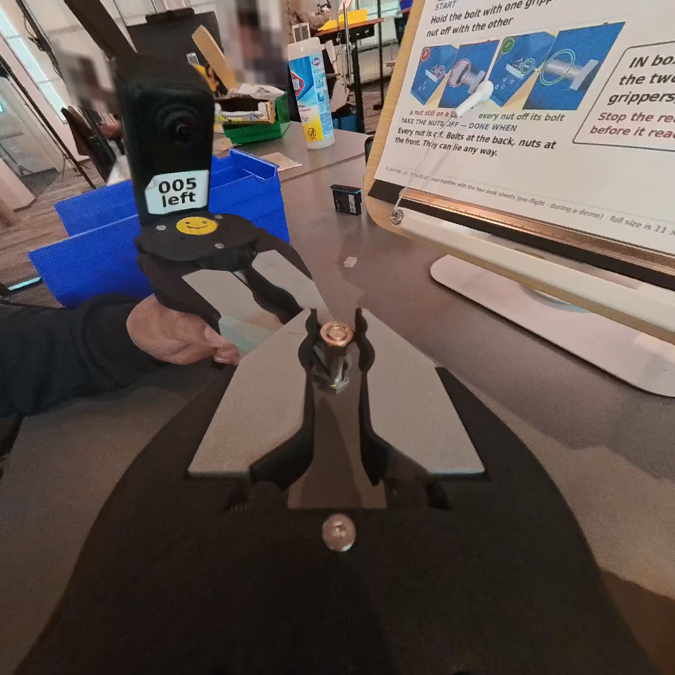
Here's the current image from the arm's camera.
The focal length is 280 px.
From where the picture was taken, the surface at <667, 65> is about 0.13 m away.
The direct distance between the surface at <378, 235> and the surface at <207, 452> works out to 0.39 m.
In terms of distance to the camera, between the surface at <540, 117> and the surface at <69, 328> the larger belongs to the surface at <69, 328>.
The surface at <131, 410> and the surface at <667, 65> sit about 0.40 m from each other.
The surface at <378, 235> is at a depth of 0.40 m.
The vector from the surface at <69, 328> to the surface at <540, 117> has a length of 0.39 m.
